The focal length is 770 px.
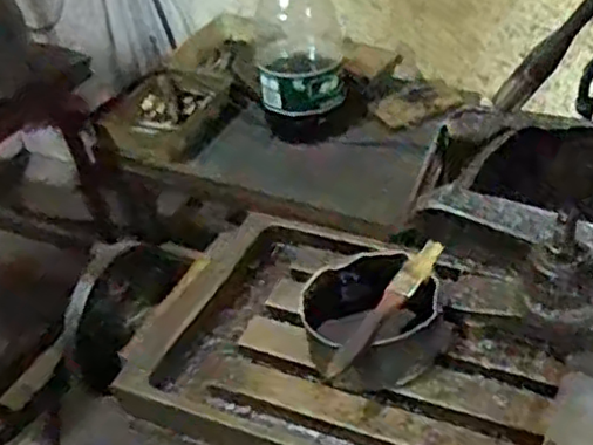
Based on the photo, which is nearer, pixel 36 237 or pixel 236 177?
pixel 236 177

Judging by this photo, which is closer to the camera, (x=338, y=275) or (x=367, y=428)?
(x=367, y=428)

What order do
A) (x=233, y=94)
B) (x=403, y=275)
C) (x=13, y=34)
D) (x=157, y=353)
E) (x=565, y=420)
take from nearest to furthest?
(x=565, y=420) → (x=403, y=275) → (x=157, y=353) → (x=13, y=34) → (x=233, y=94)

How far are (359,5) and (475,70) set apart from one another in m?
0.32

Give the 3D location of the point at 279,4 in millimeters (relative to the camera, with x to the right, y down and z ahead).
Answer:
(-31, -430, 1597)

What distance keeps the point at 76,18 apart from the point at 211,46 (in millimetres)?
453

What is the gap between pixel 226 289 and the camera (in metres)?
0.73

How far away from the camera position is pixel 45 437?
168.1 centimetres

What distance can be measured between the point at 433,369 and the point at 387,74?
1257 mm

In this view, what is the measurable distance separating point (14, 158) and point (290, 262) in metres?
1.98

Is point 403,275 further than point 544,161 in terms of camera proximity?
No

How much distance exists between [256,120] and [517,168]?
0.90 metres

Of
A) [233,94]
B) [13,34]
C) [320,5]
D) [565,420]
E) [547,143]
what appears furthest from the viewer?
[233,94]

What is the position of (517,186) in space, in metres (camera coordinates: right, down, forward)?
(0.243, -0.039, 0.845)

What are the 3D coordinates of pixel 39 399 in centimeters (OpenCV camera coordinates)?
(-56.9, 39.5, 173.4)

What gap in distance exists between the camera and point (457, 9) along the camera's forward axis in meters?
1.85

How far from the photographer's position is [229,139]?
168.6cm

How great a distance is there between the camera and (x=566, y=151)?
830mm

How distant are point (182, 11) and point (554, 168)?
162.9 centimetres

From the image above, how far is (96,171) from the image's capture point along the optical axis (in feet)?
6.23

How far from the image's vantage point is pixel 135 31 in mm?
2280

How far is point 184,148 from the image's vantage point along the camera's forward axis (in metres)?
1.76

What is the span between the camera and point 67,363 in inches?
69.80
